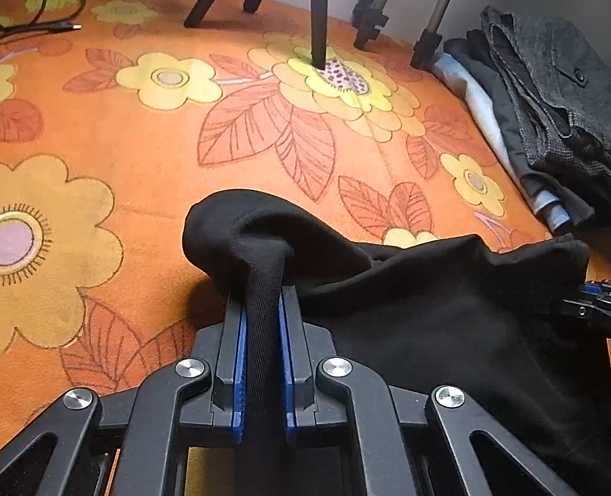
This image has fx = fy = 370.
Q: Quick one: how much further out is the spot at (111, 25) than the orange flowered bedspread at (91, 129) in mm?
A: approximately 67 millimetres
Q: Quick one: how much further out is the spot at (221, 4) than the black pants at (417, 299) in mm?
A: approximately 163 millimetres
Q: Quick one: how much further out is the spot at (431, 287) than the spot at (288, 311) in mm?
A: approximately 59 millimetres
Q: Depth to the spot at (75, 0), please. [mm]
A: approximately 246 millimetres
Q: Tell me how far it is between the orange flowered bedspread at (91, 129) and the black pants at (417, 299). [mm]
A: approximately 190 millimetres
